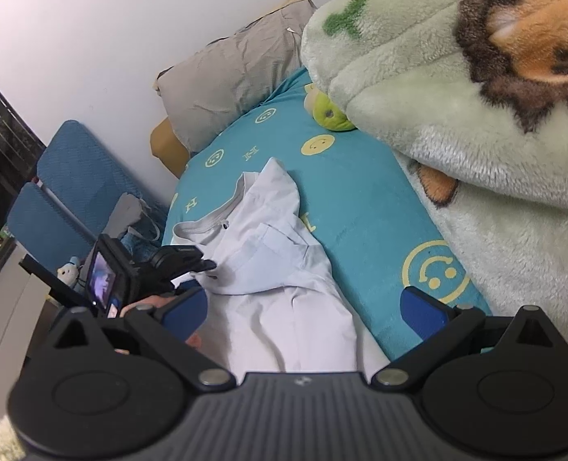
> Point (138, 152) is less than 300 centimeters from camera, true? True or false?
True.
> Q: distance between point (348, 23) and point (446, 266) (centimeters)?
23.5 centimeters.
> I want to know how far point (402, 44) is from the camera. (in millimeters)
154 millimeters.
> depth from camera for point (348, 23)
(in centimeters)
18.0 centimeters.
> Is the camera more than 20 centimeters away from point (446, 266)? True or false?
True.
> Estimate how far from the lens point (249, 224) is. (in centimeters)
48.1 centimeters.
